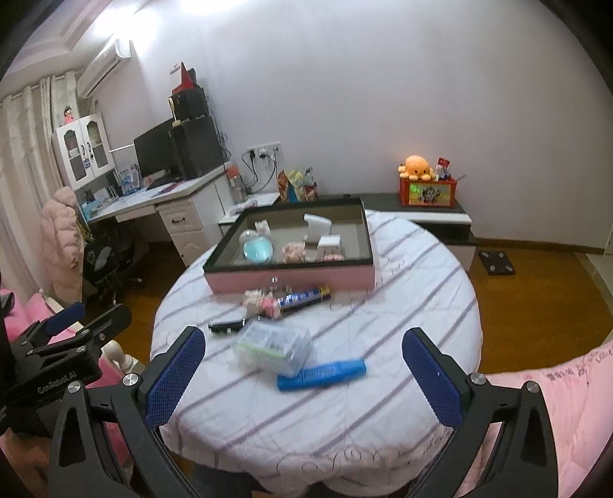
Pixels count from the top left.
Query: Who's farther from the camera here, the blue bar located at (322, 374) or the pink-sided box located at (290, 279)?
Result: The pink-sided box
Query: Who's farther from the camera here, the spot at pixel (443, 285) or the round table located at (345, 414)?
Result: The spot at pixel (443, 285)
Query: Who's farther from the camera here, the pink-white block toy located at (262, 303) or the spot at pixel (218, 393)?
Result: The pink-white block toy located at (262, 303)
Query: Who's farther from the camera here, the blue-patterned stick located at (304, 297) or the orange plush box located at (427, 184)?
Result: The orange plush box
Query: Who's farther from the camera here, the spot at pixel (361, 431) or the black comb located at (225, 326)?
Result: The black comb located at (225, 326)
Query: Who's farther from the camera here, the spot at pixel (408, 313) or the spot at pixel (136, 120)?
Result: The spot at pixel (136, 120)
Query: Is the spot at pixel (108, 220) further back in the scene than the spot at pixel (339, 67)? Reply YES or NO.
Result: YES
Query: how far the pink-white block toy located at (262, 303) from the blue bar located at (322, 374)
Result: 13.6 cm
